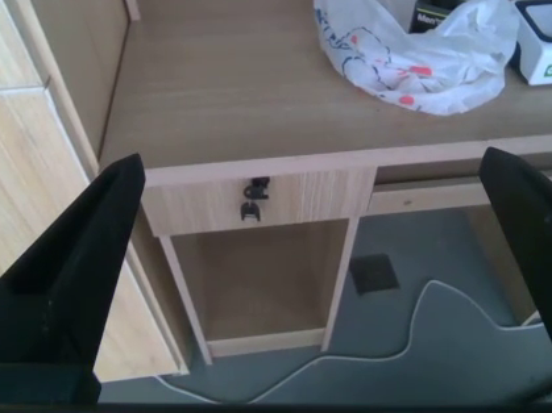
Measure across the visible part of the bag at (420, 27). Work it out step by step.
Physical span ≈ 24.1 cm
Edges: (318, 27), (518, 27)
Apparent span = 518 - 318 = 200 px
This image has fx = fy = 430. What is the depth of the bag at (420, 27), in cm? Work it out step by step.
Depth = focal length * physical span / apparent span = 430 * 24.1 / 200 = 51.8 cm
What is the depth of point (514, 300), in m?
1.076
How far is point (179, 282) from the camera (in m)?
0.709
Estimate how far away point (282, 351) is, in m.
1.047
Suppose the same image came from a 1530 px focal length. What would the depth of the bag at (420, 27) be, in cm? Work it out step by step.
Depth = focal length * physical span / apparent span = 1530 * 24.1 / 200 = 184.4 cm
